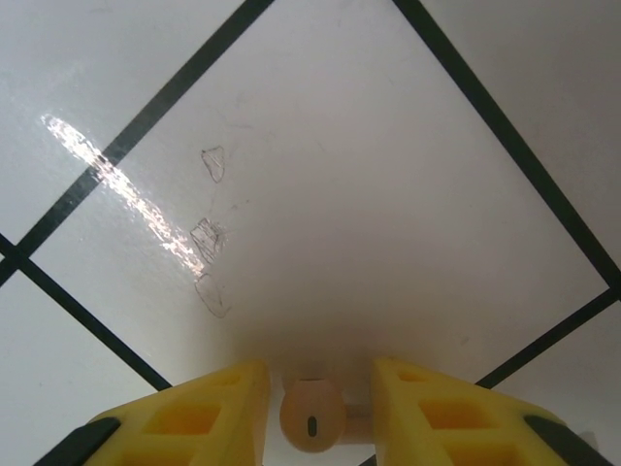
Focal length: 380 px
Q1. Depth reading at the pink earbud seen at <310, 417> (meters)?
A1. Approx. 0.09 m

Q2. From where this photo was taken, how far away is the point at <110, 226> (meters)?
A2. Approx. 0.09 m

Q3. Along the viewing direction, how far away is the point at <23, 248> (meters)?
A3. Approx. 0.09 m

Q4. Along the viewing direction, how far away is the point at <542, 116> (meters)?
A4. Approx. 0.08 m

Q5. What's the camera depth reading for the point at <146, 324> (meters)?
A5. Approx. 0.09 m

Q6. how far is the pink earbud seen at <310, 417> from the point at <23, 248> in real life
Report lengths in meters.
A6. Approx. 0.08 m

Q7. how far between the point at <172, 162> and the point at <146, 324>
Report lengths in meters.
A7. Approx. 0.04 m

